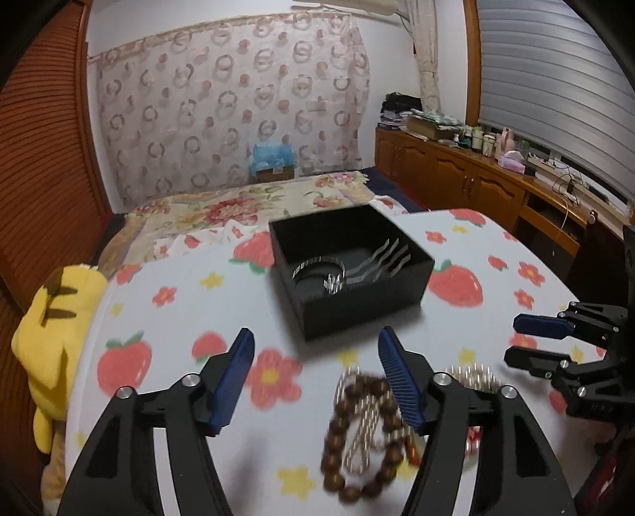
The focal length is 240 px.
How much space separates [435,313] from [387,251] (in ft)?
0.28

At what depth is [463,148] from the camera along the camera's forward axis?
138.4 centimetres

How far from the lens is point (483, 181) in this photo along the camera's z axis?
1.12 m

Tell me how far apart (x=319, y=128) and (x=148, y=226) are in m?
1.59

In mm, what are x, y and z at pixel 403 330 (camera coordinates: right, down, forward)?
(82, 57, 218)

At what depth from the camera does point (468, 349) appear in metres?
0.19

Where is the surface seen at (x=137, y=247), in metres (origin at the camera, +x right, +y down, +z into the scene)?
(-0.706, -0.088, 0.767)

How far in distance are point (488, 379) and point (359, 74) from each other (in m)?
2.31

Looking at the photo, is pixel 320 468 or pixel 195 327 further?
pixel 195 327

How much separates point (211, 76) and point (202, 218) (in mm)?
1304

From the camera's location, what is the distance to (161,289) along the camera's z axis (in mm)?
265

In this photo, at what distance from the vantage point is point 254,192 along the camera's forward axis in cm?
122.3

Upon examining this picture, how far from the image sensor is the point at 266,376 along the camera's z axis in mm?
185

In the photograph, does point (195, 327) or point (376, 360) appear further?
point (195, 327)

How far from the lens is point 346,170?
6.847 feet

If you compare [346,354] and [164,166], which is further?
[164,166]

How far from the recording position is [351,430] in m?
0.15

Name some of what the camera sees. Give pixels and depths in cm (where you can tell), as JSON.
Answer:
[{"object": "brown wooden-bead bracelet", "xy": [356, 436]}, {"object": "strawberry-print tabletop", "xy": [167, 318], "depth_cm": 23.0}]
